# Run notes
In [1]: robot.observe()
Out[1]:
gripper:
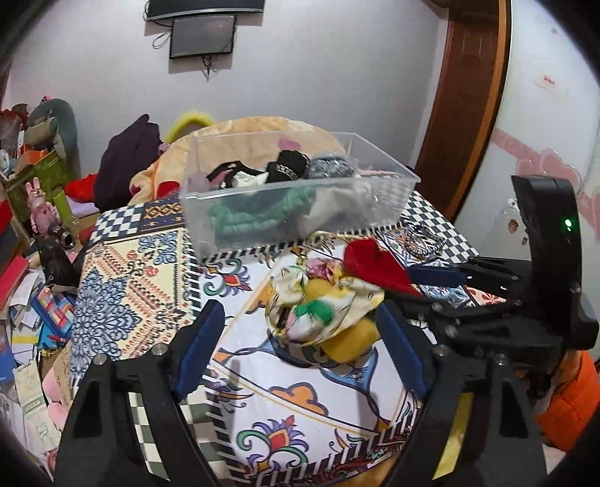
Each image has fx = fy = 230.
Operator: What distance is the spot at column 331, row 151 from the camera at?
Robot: It's roughly 35.6 cm from the lens.
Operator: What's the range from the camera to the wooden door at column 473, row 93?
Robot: Depth: 126.4 cm.
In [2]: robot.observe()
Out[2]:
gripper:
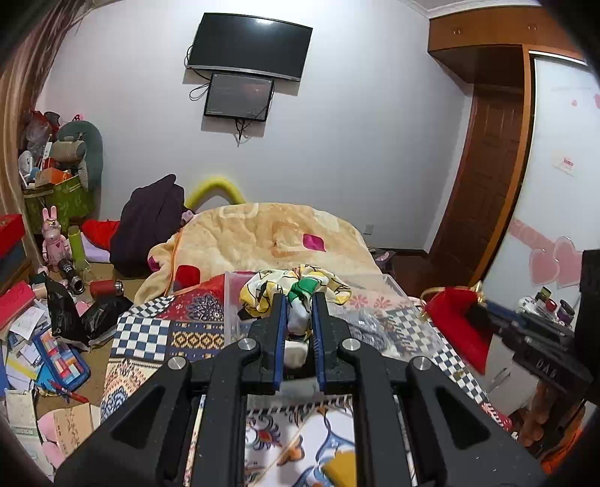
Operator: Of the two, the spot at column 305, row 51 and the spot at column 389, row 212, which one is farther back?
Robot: That would be the spot at column 389, row 212.
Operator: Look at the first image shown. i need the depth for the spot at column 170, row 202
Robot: Close to 28.4 cm.
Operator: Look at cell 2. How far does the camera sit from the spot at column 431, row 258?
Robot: I'd say 223.9 cm.
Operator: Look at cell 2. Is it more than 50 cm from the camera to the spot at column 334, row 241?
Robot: Yes.
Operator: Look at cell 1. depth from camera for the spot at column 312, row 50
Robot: Estimated at 120.9 cm.
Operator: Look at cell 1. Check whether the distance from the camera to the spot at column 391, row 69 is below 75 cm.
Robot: No.
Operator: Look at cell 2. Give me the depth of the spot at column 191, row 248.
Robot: Maybe 66.2 cm.
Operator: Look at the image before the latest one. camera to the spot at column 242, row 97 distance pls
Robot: The spot at column 242, row 97 sits about 130.3 cm away.
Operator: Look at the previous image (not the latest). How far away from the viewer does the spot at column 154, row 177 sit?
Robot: It's about 58.5 cm away.
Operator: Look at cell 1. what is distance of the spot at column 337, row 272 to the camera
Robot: 16.1 cm from the camera.
